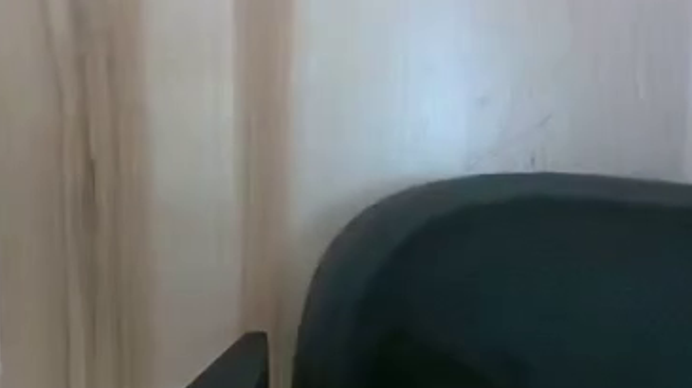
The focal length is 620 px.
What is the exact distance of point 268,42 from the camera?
0.291 feet

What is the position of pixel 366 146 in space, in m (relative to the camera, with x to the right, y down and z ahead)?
(0.003, -0.007, 0.092)

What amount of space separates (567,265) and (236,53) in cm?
5.8

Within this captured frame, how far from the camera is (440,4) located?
0.306 feet

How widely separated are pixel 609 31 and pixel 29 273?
9.3 centimetres

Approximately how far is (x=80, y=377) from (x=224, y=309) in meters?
0.024

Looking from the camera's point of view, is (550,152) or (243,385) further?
(550,152)

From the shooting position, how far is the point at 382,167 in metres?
0.093

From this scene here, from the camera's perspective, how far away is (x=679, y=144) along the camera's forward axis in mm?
102

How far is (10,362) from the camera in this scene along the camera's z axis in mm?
84

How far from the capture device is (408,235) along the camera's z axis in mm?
89

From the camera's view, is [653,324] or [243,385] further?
[653,324]

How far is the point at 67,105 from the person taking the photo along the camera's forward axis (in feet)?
0.274

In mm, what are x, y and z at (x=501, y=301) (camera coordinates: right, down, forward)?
(23, 16, 93)

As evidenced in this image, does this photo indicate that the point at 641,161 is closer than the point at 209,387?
No

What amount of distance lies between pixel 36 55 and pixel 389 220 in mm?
55

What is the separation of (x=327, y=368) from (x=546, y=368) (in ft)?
0.110

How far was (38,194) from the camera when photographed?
0.274 ft

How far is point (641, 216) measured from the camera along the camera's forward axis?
0.316ft

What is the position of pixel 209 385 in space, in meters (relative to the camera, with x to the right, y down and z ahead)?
(-0.018, 0.025, 0.077)

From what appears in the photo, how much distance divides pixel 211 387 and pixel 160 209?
0.027 m
